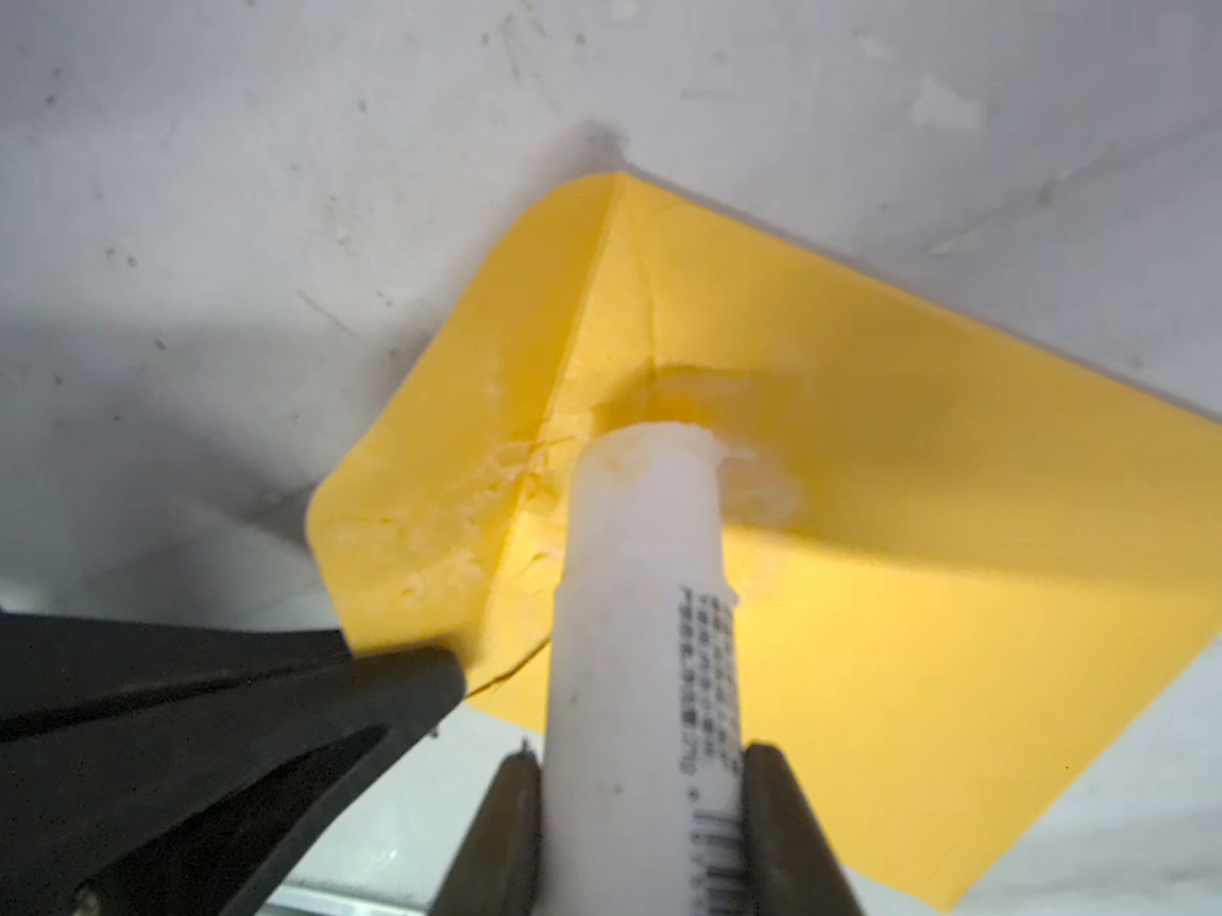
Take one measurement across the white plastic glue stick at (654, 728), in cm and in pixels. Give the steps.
Physical span ~ 2.3 cm
Endpoints: (546, 728), (739, 728)
Apparent span = 739 - 546 = 193 px
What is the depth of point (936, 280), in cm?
10.1
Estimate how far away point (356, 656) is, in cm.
12.7
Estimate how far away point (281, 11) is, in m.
0.10
